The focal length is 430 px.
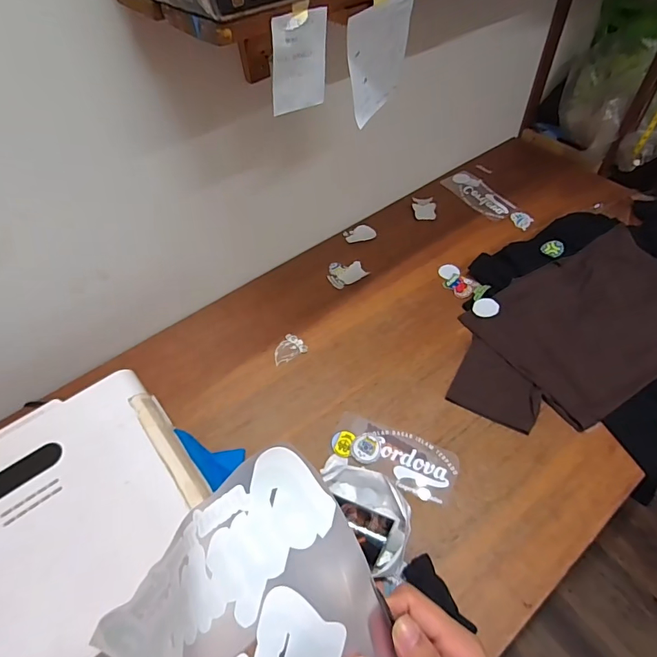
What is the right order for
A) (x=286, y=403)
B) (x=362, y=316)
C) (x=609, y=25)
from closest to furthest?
(x=286, y=403) < (x=362, y=316) < (x=609, y=25)

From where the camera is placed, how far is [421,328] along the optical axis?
1.010m

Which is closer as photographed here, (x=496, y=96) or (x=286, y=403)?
(x=286, y=403)

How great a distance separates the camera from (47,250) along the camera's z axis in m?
0.857

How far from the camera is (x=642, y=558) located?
138.8cm

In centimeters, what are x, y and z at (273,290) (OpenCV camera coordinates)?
(-14.1, -9.9, 110.1)

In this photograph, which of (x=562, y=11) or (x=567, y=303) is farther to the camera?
(x=562, y=11)

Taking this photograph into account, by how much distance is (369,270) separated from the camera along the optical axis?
1.135 meters

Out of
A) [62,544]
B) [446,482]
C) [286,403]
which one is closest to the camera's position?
[62,544]

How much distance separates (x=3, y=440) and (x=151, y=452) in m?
0.245

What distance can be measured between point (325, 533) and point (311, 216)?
970mm

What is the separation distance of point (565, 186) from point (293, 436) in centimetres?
116.3

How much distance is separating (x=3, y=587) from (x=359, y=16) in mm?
854

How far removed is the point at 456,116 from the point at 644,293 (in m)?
0.827

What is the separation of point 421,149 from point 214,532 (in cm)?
133.4

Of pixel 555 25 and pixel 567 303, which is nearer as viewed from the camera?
pixel 567 303

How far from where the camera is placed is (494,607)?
66.5 centimetres

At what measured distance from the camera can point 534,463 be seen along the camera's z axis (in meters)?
0.803

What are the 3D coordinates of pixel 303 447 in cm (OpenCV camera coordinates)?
(-5.0, 23.5, 84.3)

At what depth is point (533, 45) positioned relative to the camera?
1316 millimetres

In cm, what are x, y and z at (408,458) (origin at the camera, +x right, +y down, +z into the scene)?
(15.4, 25.1, 82.4)

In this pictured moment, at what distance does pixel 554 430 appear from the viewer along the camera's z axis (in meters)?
0.844

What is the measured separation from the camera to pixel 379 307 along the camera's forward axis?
105.2 cm
